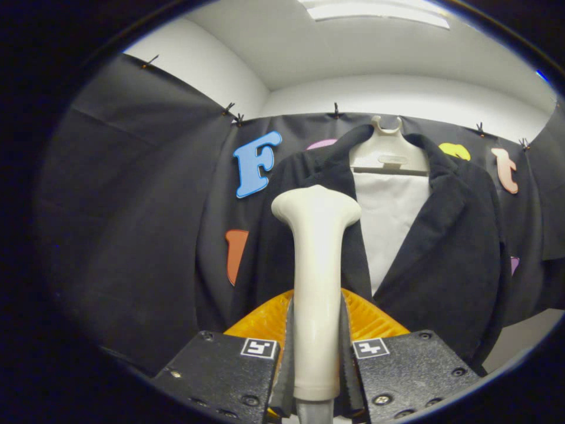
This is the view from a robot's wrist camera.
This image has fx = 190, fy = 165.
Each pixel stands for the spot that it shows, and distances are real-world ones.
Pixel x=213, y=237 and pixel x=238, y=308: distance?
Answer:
The estimated distance from pixel x=238, y=308 to pixel x=213, y=237 is 54.1 cm.
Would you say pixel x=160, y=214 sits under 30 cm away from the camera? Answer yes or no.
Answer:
no
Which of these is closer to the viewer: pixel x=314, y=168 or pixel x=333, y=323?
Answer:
Comparing how far pixel x=314, y=168 and pixel x=333, y=323 are from the camera, the nearer is pixel x=333, y=323.
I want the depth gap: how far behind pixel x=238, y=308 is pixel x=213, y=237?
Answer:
The depth gap between pixel x=238, y=308 and the farther pixel x=213, y=237 is 49.4 cm.
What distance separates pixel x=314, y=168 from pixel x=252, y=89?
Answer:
The estimated distance from pixel x=252, y=89 to pixel x=314, y=168 is 195.1 cm.
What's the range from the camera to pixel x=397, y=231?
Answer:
The camera is separated from pixel x=397, y=231 by 20.5 cm.
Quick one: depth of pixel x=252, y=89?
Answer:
Judging by eye, pixel x=252, y=89 is 157.9 cm from the camera.
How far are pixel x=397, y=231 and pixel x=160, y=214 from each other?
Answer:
Pixel x=397, y=231 and pixel x=160, y=214 sit about 74.8 cm from each other.
